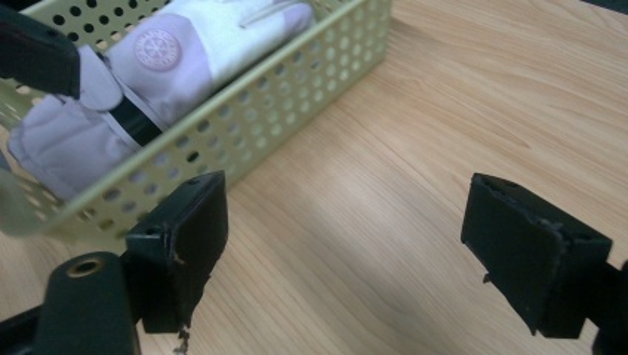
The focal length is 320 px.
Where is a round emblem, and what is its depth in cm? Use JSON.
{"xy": [157, 49], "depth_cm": 22.3}
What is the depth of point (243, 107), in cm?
19.9
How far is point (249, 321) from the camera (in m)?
0.194
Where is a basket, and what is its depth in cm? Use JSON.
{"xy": [230, 133], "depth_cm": 20.6}
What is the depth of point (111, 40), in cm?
30.3
